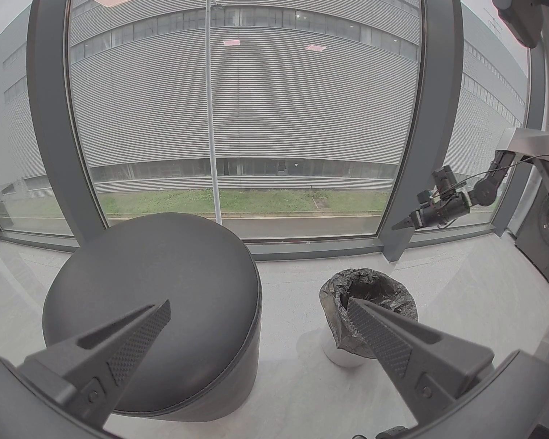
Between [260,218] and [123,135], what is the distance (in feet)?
2.198

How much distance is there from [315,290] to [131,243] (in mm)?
683

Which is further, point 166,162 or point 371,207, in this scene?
point 371,207

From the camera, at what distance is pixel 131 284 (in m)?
0.186

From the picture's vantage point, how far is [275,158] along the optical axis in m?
0.693

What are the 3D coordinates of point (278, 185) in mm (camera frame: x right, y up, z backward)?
(18, 138, -756)

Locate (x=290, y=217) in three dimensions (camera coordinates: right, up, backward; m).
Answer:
(0.070, 0.007, -0.848)

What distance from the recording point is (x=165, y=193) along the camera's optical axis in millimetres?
706

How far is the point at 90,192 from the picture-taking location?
60.3cm

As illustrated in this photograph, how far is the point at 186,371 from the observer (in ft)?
0.418

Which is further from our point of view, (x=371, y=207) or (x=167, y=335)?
(x=371, y=207)

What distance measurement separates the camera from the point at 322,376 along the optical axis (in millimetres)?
463

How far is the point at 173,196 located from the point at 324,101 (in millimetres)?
703

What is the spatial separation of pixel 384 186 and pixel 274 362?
844mm

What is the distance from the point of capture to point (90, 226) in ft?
2.032

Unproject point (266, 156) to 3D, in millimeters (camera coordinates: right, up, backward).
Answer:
(-27, 236, -684)

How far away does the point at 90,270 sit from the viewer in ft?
0.599

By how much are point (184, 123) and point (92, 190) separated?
55.1 cm

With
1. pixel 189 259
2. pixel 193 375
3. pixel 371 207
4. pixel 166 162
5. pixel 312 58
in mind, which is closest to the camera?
pixel 193 375

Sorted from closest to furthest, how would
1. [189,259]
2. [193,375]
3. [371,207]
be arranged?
1. [193,375]
2. [189,259]
3. [371,207]

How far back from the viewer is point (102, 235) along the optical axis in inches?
9.46

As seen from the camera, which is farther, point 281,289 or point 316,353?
point 281,289

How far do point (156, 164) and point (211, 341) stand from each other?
2.318 ft
